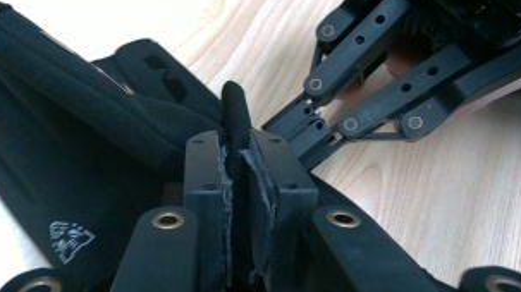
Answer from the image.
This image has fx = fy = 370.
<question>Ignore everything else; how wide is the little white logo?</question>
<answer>13 millimeters.</answer>
